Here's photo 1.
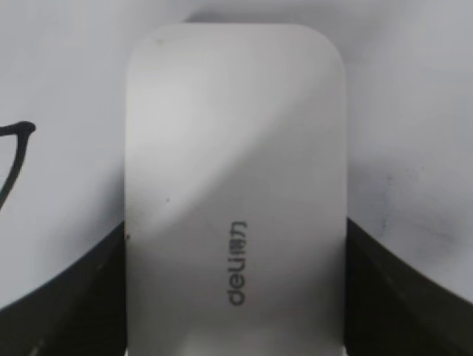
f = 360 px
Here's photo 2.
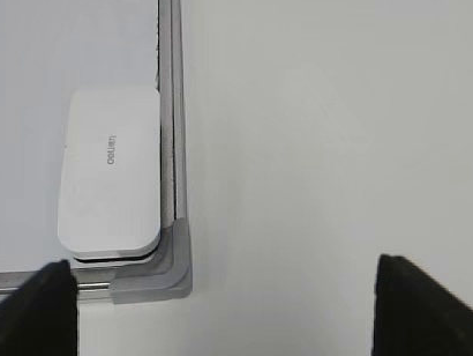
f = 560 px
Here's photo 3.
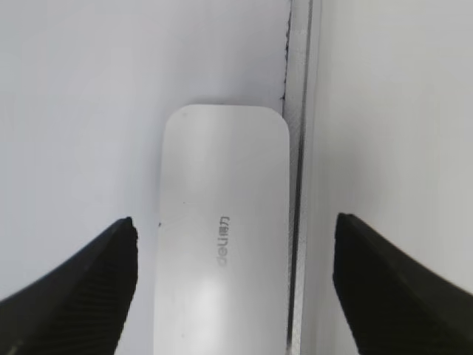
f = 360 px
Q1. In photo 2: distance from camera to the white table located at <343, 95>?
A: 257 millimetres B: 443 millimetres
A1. B: 443 millimetres

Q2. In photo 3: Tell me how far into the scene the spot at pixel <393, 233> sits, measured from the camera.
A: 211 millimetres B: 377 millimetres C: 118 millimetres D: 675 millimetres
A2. A: 211 millimetres

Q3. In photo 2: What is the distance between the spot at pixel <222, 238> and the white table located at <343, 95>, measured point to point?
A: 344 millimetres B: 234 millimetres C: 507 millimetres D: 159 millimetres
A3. D: 159 millimetres

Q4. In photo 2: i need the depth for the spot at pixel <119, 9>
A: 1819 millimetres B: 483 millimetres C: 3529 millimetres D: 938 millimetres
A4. B: 483 millimetres

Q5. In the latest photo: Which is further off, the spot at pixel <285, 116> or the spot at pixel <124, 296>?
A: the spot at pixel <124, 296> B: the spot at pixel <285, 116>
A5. B: the spot at pixel <285, 116>

